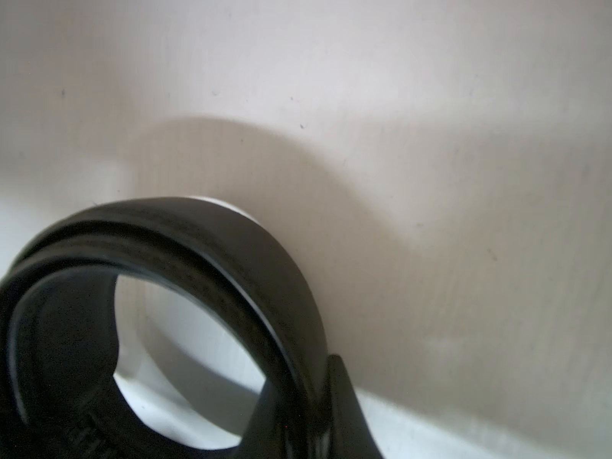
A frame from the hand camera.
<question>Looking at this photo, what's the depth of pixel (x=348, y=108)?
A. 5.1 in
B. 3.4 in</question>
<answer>B</answer>
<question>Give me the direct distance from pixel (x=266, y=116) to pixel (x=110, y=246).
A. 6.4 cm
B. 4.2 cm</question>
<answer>A</answer>
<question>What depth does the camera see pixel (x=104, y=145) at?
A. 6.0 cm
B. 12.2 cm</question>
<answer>B</answer>
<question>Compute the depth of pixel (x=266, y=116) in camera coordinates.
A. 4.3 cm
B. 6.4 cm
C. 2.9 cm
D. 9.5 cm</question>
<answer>D</answer>
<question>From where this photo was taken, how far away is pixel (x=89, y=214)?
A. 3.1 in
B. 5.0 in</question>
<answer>A</answer>
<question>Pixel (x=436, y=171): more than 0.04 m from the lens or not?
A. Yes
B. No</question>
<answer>A</answer>
